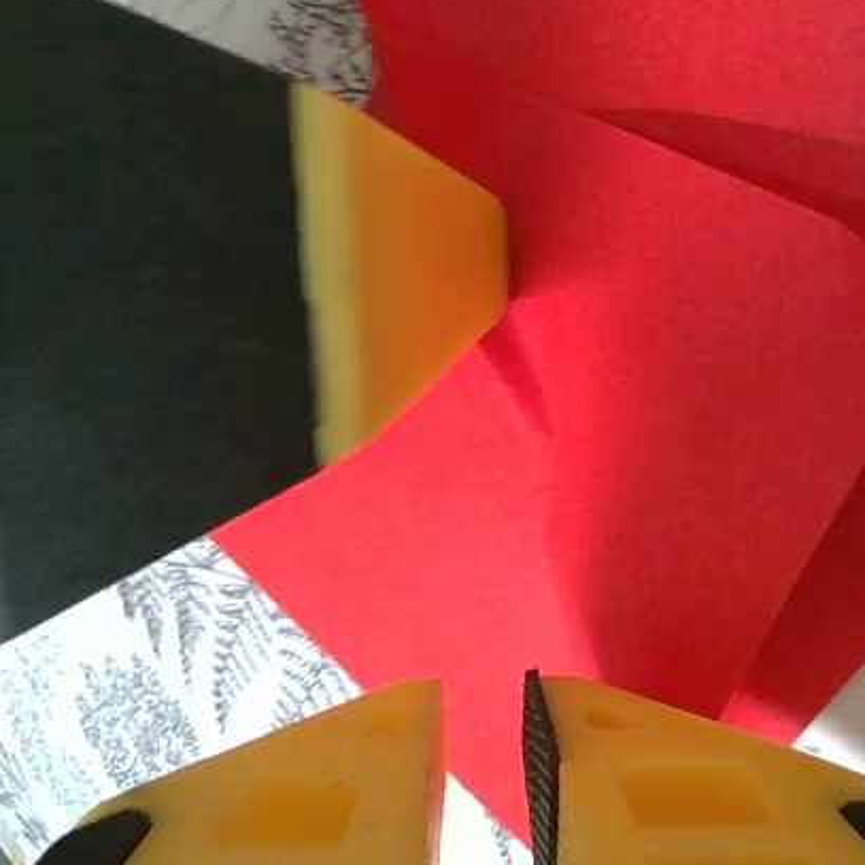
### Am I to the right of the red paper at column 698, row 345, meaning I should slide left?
No

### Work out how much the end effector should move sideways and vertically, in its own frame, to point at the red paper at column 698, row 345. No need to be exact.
Right: 2 cm and up: 4 cm

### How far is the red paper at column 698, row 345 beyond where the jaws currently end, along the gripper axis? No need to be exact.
About 2 cm

